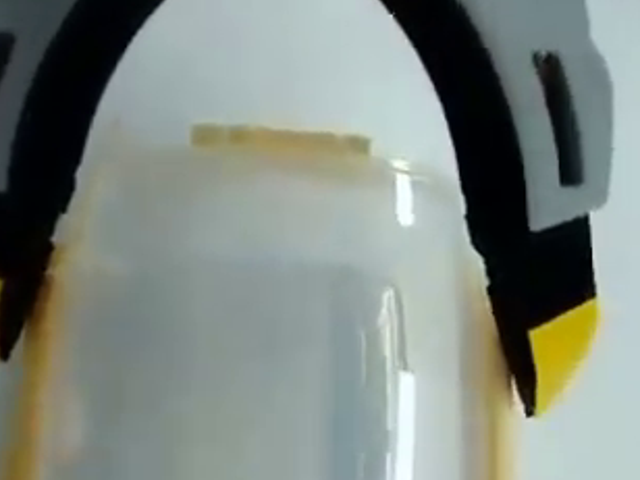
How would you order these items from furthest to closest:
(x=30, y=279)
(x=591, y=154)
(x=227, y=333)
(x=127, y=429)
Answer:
1. (x=227, y=333)
2. (x=127, y=429)
3. (x=30, y=279)
4. (x=591, y=154)

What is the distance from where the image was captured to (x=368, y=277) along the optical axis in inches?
8.53

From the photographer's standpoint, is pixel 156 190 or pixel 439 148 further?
pixel 439 148

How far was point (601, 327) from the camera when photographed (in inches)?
8.77

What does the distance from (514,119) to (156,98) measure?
10.02 inches

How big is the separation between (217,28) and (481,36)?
12.32 inches

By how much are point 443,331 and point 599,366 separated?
0.106 meters

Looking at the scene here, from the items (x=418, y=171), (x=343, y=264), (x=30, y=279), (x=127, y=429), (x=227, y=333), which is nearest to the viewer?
(x=30, y=279)

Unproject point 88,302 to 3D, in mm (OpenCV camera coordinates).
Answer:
(-112, 28, 191)

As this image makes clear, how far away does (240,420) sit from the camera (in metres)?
0.172

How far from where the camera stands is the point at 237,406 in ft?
0.575

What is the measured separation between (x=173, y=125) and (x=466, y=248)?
0.614 feet

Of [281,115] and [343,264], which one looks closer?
[343,264]

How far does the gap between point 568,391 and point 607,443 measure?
0.042 metres

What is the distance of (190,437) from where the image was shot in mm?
165

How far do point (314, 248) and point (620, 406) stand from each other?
0.659 feet

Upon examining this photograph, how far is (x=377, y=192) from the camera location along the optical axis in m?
0.246

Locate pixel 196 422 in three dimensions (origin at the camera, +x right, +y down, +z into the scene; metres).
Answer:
(-0.052, 0.077, 0.169)

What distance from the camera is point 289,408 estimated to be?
7.00 inches

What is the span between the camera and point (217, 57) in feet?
0.983

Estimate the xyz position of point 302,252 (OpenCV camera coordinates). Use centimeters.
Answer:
(-0.9, 0.6, 21.9)

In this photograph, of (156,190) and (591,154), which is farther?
(156,190)

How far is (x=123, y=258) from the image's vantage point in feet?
0.674
